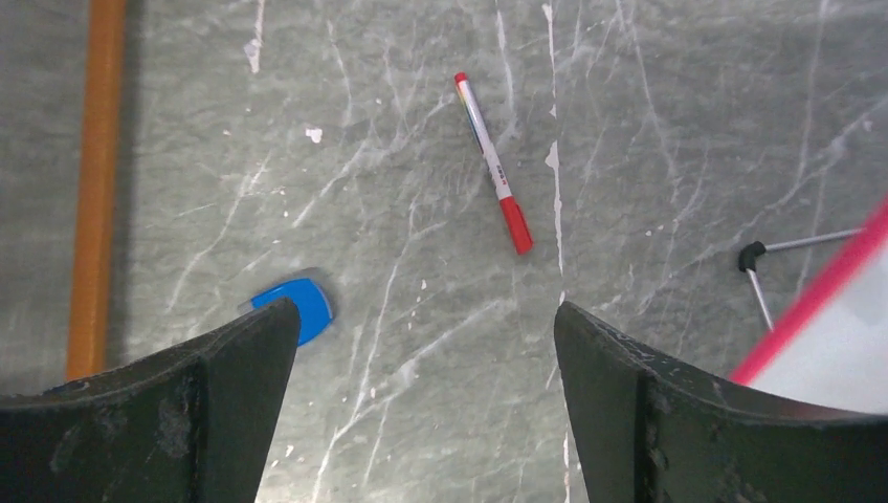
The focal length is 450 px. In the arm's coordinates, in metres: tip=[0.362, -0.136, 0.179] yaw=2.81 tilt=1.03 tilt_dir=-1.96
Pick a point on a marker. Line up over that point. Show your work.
Marker: pixel (492, 162)
Where the gripper would land: (411, 312)
Offset right in the image ≈ 0.055 m
Offset up in the image ≈ 0.107 m
Image right, in the arm's axes = (cos(yaw), sin(yaw)) = (cos(2.81), sin(2.81)) = (-0.946, 0.326)
Image up, in the arm's axes = (-sin(yaw), cos(yaw)) = (-0.326, -0.946)
Move = offset right × image right + offset up × image up = 0.055 × (-0.946, 0.326) + 0.107 × (-0.326, -0.946) = (-0.087, -0.083) m
Target = tip + move = (0.362, -0.136) + (-0.087, -0.083) = (0.275, -0.219) m
Distance to move = √((-0.087)² + (-0.083)²) = 0.120 m
Lined up already (within 0.02 m)? 0.120 ≥ 0.02, so no
